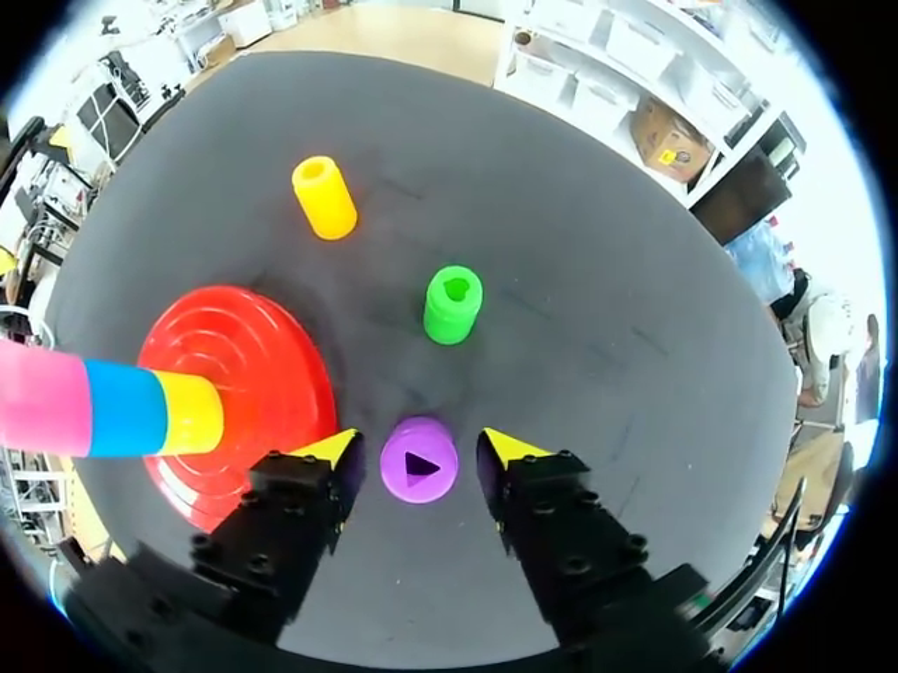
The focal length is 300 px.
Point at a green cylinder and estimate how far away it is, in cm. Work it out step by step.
Location: (452, 303)
Endpoints: (426, 296), (478, 314)
Size in pixels = √((478 - 426)² + (314 - 296)²) = 55 px
True size ≈ 2.3 cm
Depth = focal length × true size / size in pixels = 300 × 2.3 / 55 = 12.5 cm
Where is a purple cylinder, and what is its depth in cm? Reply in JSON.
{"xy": [418, 457], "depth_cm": 10.8}
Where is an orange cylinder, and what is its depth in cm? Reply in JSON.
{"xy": [324, 196], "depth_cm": 15.0}
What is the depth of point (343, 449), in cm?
10.1
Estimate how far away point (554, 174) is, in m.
0.202
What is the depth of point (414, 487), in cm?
10.6
